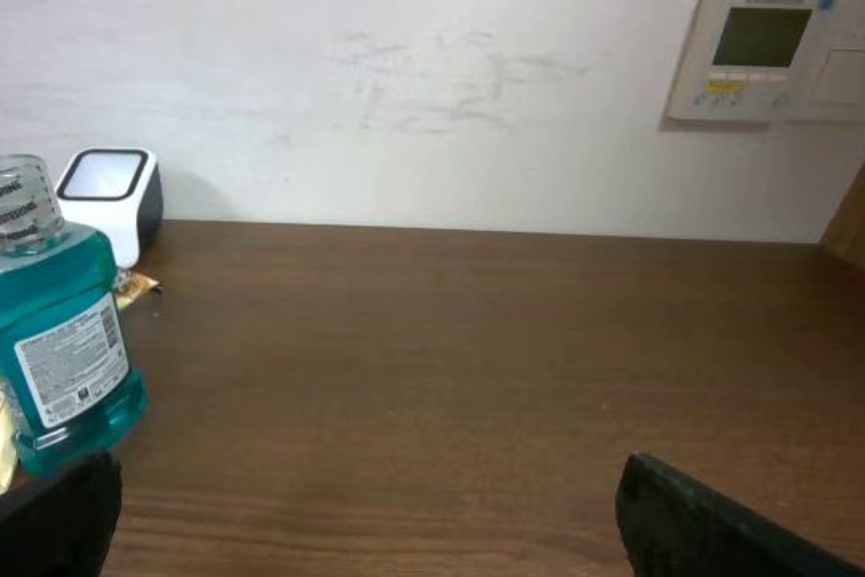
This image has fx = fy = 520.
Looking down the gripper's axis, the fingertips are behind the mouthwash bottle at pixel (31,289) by 0.151 metres.
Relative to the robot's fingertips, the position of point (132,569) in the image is lower.
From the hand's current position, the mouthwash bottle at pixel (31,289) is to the left.
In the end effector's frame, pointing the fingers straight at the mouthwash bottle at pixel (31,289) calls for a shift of 0.161 metres to the left and 0.032 metres down.
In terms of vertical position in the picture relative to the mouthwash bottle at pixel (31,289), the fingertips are further down.
